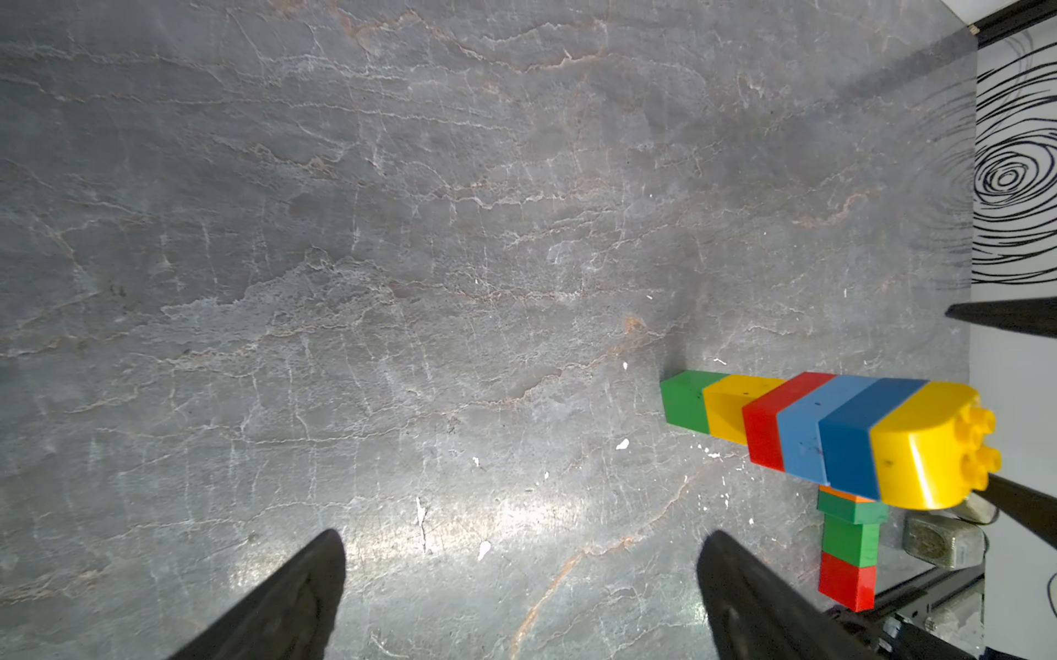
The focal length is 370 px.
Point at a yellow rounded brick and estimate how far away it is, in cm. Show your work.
Pixel: (933, 461)
Edges: (924, 385), (947, 507)
Size in pixels = √((947 − 924)² + (507 − 385)²) = 124 px
Real size ≈ 5.1 cm
Distance from the camera = focal length × real size ÷ size in pixels = 370 × 5.1 ÷ 124 = 15.2 cm
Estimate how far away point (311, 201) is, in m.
0.184
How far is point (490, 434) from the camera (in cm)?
22.5
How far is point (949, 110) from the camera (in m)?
0.503
